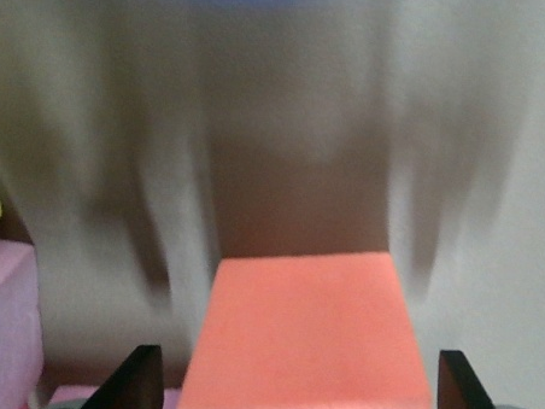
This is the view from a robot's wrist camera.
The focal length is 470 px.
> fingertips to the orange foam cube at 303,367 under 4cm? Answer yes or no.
No.
